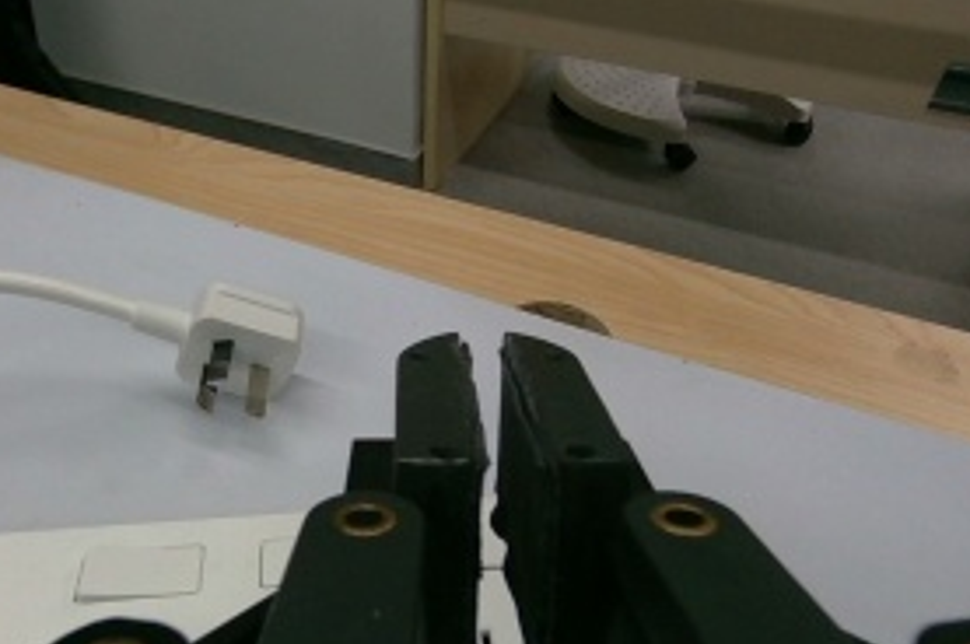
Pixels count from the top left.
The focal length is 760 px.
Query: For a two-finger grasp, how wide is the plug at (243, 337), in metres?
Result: The plug at (243, 337) has a width of 0.033m.
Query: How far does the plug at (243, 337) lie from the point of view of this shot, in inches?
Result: The plug at (243, 337) sits 9.5in from the camera.
